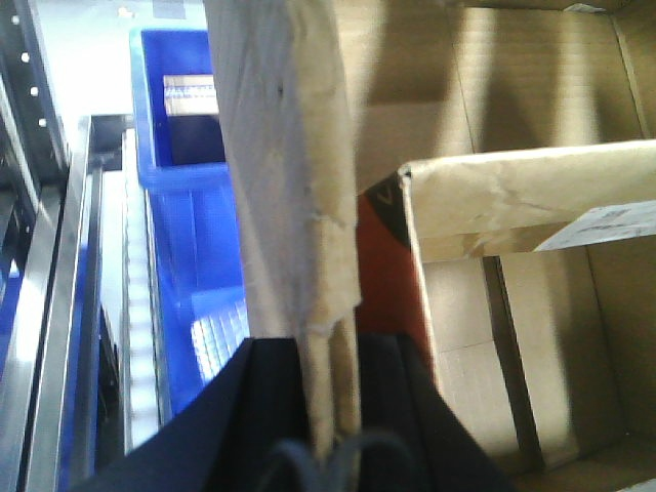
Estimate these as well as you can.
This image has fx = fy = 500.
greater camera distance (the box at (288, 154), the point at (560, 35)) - The point at (560, 35).
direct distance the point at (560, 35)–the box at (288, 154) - 348 mm.
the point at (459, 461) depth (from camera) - 69 mm.
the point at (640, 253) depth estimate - 319 mm.
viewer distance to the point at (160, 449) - 70 mm.
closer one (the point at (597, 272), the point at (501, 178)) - The point at (501, 178).
